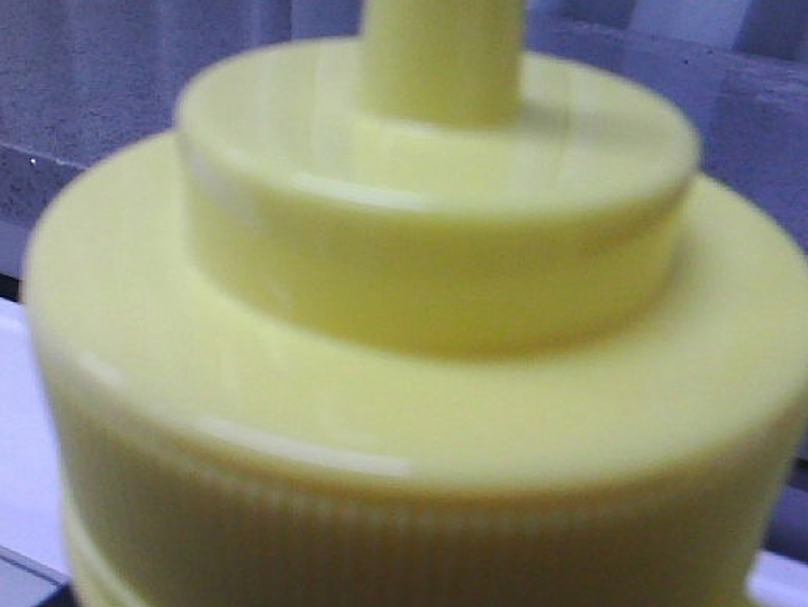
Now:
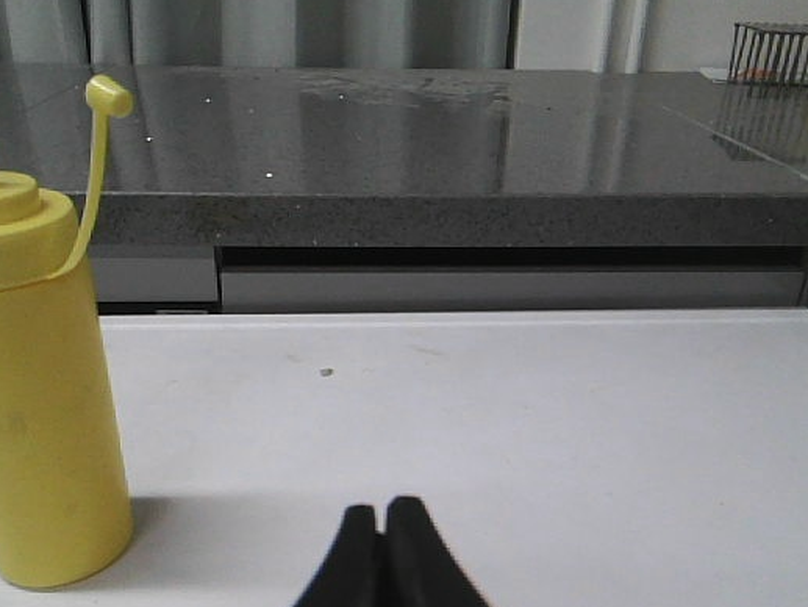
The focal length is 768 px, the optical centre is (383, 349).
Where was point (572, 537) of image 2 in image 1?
out of view
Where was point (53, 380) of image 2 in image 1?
out of view
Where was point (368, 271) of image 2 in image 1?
out of view
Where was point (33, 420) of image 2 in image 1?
out of view
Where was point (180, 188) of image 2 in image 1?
hidden
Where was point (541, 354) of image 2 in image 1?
out of view
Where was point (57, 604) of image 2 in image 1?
out of view
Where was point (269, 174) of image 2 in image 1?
hidden
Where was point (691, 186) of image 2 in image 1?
out of view
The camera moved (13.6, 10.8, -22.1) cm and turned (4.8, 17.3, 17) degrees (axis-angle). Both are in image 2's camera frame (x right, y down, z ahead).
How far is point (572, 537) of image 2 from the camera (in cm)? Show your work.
Same point in image 1: out of view, so can't triangulate
Depth by eye ≈ 37.6 cm
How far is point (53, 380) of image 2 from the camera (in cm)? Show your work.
Same point in image 1: out of view, so can't triangulate
Depth by eye ≈ 30.0 cm
